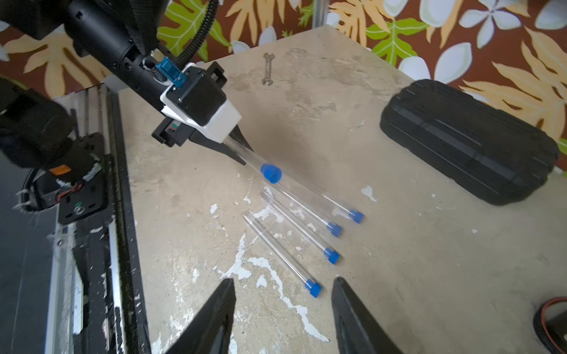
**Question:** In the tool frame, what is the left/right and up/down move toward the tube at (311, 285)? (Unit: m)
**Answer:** 0.039 m to the right and 0.156 m down

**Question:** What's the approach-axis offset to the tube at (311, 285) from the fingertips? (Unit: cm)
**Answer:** 11.7 cm

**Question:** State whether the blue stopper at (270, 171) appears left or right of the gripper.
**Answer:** left

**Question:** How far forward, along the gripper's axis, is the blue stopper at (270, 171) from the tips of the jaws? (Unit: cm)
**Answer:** 11.9 cm

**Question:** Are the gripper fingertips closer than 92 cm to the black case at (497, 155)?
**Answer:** yep

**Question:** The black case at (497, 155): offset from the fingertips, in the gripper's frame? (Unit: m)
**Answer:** 0.327 m to the right, 0.021 m down and 0.225 m forward

